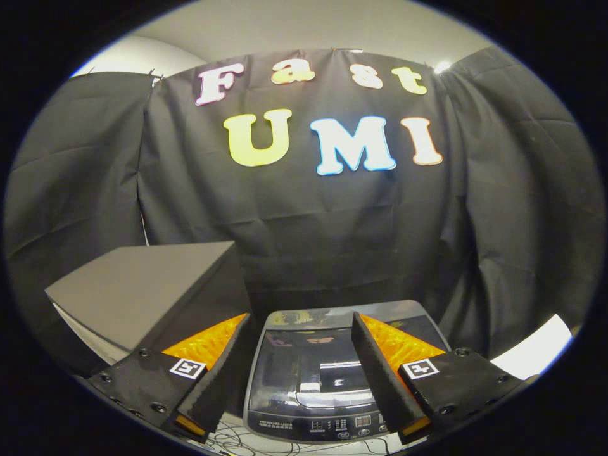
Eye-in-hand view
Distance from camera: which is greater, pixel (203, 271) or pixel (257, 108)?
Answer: pixel (257, 108)
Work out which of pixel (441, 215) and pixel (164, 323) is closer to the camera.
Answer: pixel (164, 323)
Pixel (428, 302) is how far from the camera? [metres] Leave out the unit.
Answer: 0.964
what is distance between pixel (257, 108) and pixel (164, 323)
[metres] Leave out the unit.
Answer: 1.043
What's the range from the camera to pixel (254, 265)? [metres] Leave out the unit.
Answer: 0.932
